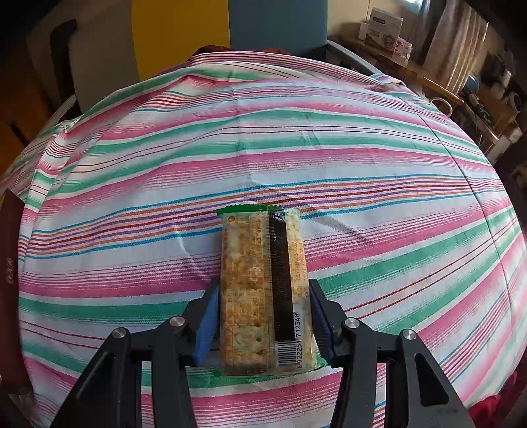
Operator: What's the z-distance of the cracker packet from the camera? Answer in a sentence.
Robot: The distance from the camera to the cracker packet is 0.103 metres.
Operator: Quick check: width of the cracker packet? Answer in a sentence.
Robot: A gripper closing on the cracker packet needs an opening of about 0.048 metres.
